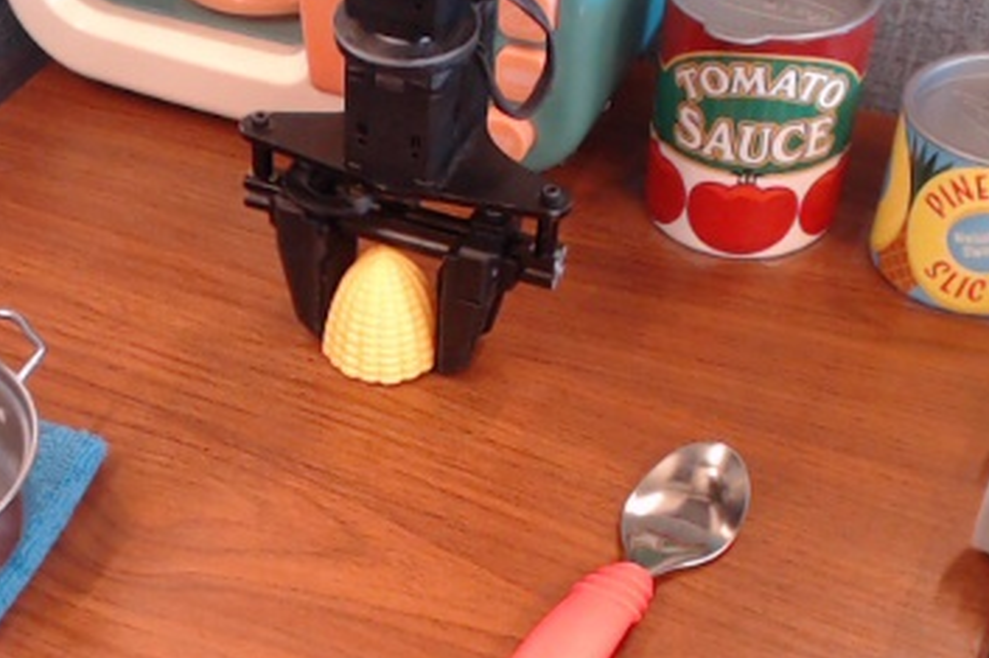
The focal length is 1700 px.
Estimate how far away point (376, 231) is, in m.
0.513
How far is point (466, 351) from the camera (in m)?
0.520
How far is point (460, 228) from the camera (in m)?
0.504
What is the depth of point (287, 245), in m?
0.519
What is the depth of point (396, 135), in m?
0.478
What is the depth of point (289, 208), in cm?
50.8
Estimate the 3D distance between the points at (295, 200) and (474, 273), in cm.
5.9
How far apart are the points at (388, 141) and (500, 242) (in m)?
0.044
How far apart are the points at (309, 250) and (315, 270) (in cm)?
0.8
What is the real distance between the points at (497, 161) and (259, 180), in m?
0.074
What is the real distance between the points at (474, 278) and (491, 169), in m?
0.032
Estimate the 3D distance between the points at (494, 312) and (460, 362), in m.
0.023
